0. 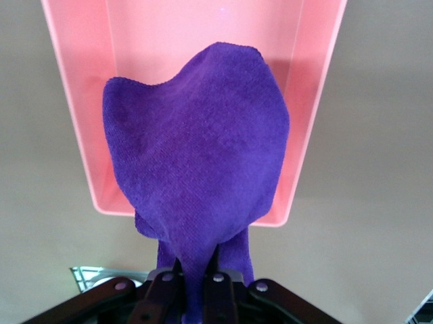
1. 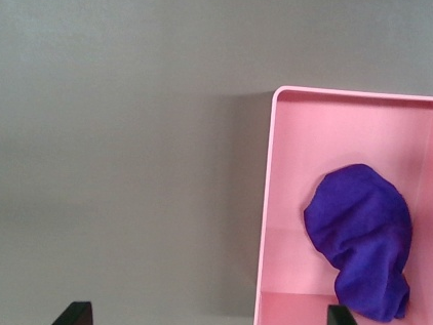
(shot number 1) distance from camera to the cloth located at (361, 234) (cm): 54.1
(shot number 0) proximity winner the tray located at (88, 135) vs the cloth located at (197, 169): cloth
